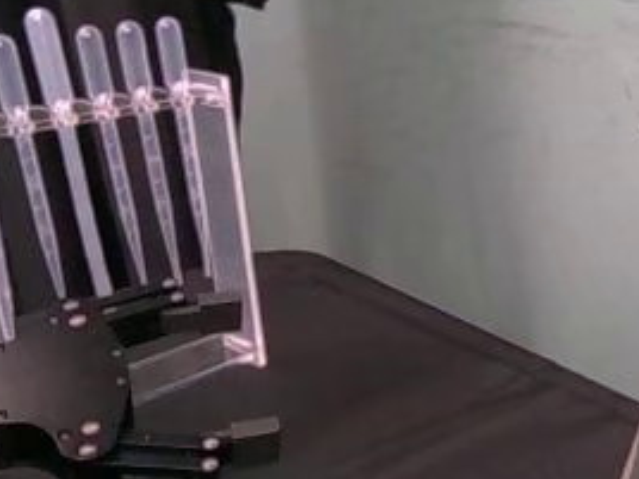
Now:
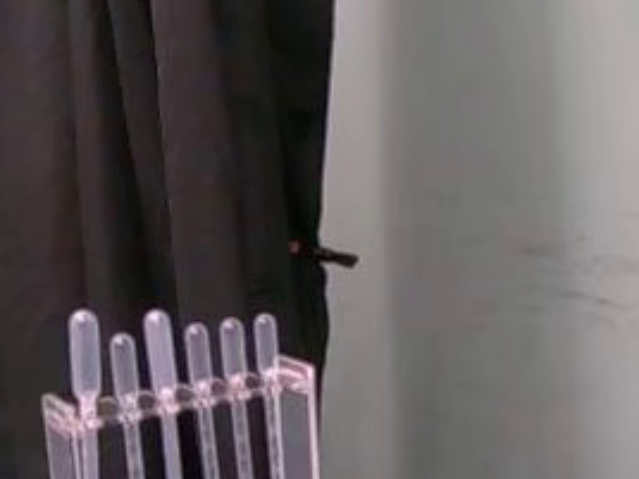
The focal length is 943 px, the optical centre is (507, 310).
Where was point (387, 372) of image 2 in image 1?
[307, 127]
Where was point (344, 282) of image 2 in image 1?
[254, 26]
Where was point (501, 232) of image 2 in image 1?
out of view
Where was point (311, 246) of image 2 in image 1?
out of view
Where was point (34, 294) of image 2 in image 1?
out of view
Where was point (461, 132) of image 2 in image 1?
out of view
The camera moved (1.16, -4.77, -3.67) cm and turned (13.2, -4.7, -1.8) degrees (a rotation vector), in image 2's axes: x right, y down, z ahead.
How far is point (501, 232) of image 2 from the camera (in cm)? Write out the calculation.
In image 1: out of view, so can't triangulate
Estimated depth ≈ 113.3 cm
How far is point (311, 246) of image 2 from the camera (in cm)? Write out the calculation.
In image 1: out of view, so can't triangulate
Estimated depth ≈ 120.1 cm
